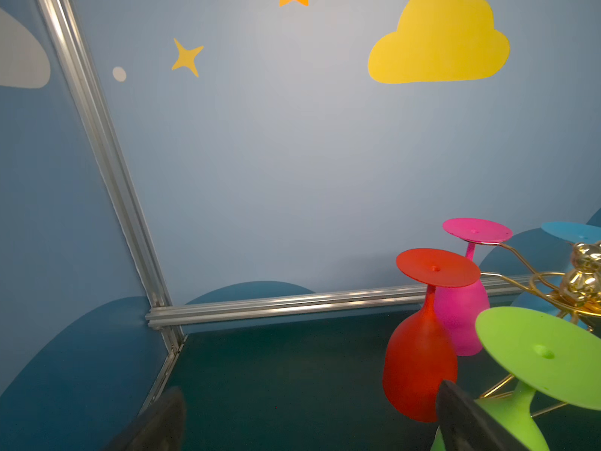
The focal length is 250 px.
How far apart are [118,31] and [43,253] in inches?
13.24

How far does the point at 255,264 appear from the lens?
22.94 inches

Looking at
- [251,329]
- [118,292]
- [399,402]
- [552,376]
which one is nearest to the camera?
[552,376]

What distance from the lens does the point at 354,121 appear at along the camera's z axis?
492 millimetres

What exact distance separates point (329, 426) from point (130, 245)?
0.501 m

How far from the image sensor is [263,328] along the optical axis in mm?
587

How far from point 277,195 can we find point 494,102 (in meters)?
0.449

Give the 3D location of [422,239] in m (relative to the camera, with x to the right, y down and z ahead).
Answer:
(0.287, 0.036, 0.583)

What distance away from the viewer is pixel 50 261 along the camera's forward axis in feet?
1.244

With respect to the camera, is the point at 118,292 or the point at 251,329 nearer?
the point at 118,292

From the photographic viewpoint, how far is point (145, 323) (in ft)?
1.821

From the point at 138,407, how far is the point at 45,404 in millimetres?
195

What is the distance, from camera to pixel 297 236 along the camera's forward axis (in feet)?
1.851

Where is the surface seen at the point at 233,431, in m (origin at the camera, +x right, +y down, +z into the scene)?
(-0.109, 0.315, 0.389)

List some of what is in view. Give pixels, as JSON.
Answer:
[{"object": "green glass", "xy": [554, 359]}]

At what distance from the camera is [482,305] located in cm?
31.7

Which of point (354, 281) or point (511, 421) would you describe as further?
point (354, 281)

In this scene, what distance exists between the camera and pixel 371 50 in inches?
18.02
